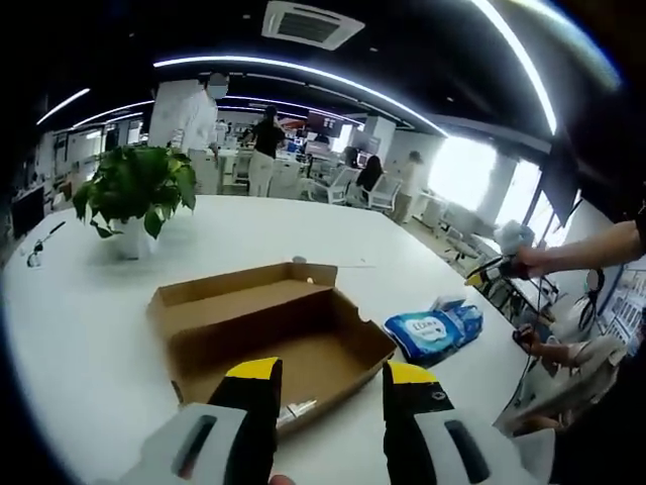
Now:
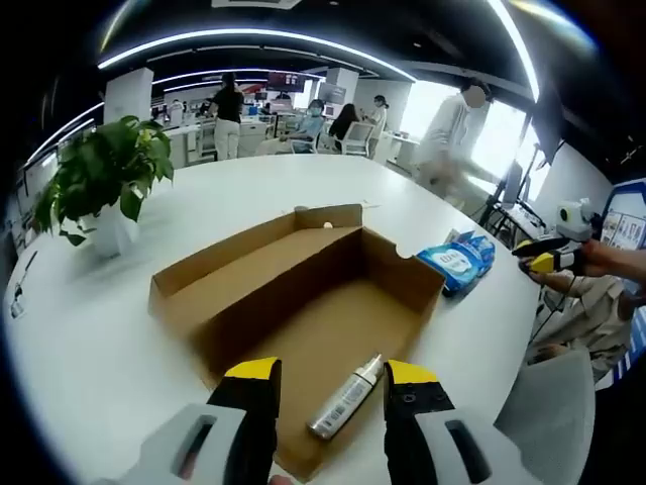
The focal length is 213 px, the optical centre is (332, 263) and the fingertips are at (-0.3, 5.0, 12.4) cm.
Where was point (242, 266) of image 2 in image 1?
[231, 298]
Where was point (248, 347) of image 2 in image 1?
[216, 365]
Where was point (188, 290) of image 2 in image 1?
[183, 306]
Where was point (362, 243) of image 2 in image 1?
[331, 301]
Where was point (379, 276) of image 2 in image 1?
[341, 333]
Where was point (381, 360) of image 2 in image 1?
[314, 404]
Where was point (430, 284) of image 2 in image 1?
[381, 349]
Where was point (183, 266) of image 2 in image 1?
[187, 286]
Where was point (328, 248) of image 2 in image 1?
[300, 299]
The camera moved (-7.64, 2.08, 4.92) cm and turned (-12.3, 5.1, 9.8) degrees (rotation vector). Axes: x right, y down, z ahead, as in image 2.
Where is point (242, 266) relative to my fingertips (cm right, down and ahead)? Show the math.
Same point in image 1: (231, 298)
Lens distortion: too large to triangulate
Depth by eye ≈ 28.7 cm
Right of the camera ≈ -12.9 cm
Down from the camera ≈ 0.5 cm
From the fingertips = (right, down, depth) - fingertips = (-12.9, 0.5, 28.7) - (-0.3, 5.0, 12.4) = (-12.6, -4.5, 16.3) cm
Between the fingers? no
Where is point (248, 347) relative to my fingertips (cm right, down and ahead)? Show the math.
Same point in image 1: (216, 365)
Lens distortion: too large to triangulate
Depth by eye ≈ 23.3 cm
Right of the camera ≈ -10.3 cm
Down from the camera ≈ 10.3 cm
From the fingertips = (right, down, depth) - fingertips = (-10.3, 10.3, 23.3) - (-0.3, 5.0, 12.4) = (-10.0, 5.3, 10.9) cm
Between the fingers? no
